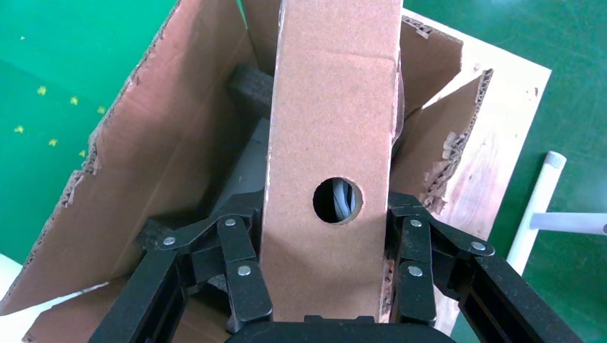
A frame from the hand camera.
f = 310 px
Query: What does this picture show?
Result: A black robotic gripper holds a piece of brown cardboard with a round hole in it, above an open cardboard box on a green surface.
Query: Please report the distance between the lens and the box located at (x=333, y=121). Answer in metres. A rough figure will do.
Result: Its depth is about 0.12 m.
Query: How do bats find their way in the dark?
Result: Many bats make high-pitched calls and listen for the echoes.
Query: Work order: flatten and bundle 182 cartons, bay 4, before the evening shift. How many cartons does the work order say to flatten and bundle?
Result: 182 cartons
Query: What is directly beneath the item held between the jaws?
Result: An open cardboard box
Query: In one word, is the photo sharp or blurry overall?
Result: Sharp
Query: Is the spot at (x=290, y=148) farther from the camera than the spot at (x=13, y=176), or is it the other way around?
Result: My answer is the spot at (x=13, y=176).
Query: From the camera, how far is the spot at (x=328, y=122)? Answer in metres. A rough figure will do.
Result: I'd say 0.12 m.
